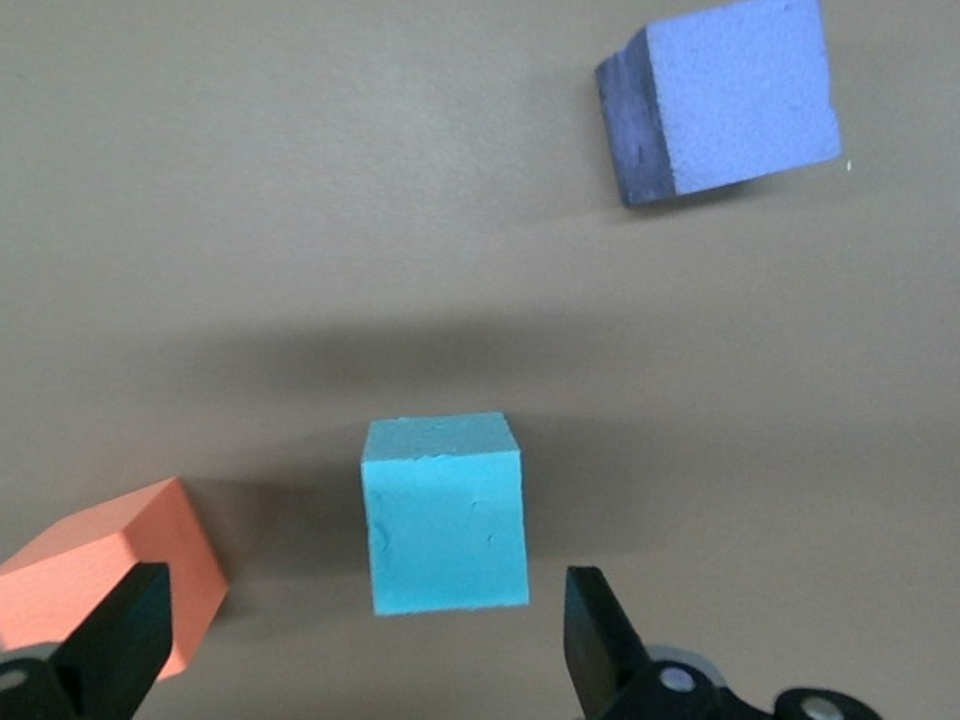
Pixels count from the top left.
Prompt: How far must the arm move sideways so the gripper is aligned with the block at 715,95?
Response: right 0.112m

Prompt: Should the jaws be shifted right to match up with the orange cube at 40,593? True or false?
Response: false

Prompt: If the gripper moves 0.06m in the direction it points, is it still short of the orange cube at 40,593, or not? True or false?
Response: true

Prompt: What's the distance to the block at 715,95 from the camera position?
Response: 0.225m

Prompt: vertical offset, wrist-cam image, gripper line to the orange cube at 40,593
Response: down 0.042m

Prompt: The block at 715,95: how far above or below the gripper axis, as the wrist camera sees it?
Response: up 0.135m

